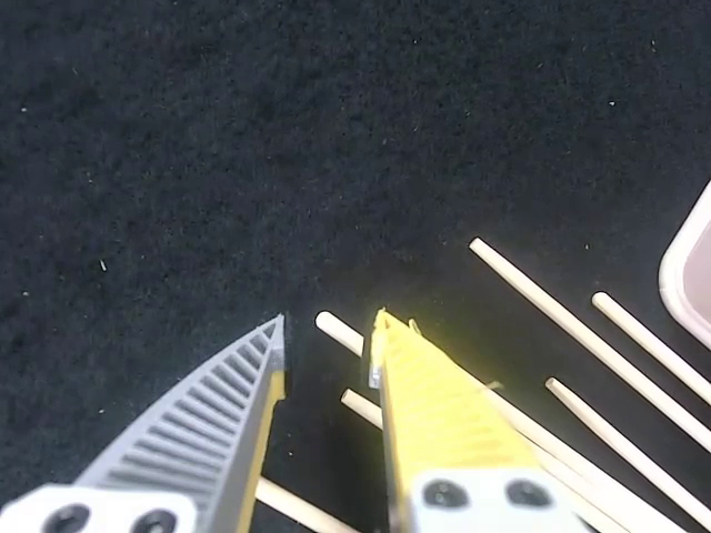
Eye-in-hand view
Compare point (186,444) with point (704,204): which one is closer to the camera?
point (186,444)
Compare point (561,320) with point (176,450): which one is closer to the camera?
point (176,450)
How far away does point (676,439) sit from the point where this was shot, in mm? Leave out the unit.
176
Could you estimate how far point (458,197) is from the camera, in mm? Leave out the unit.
184
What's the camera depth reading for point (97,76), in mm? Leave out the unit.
174
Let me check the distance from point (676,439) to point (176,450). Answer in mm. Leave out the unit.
172
